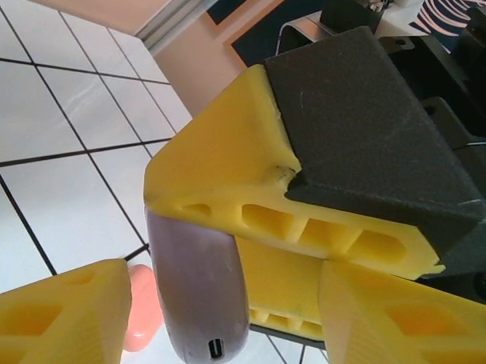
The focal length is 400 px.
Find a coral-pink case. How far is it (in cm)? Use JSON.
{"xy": [141, 313], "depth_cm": 26.4}
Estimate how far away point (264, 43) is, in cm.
67.5
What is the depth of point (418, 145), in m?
0.077
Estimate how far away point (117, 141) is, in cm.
41.1
